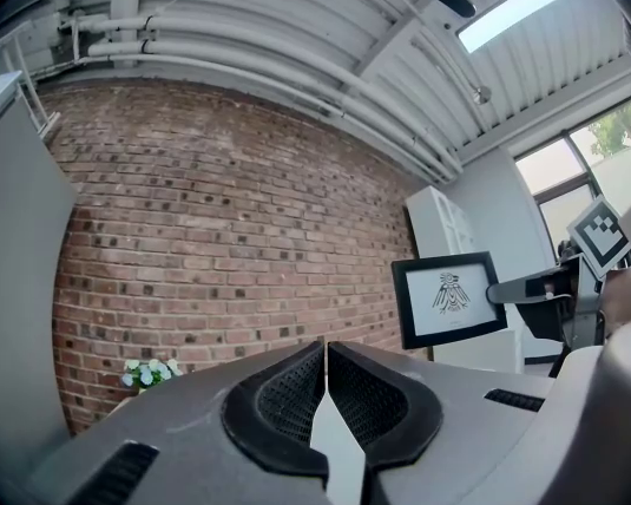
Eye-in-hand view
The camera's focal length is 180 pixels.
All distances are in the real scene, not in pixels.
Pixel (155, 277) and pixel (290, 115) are 1.322 m apart.
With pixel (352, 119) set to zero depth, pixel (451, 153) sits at 0.587 m.
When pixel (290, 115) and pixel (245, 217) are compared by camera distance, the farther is pixel (290, 115).
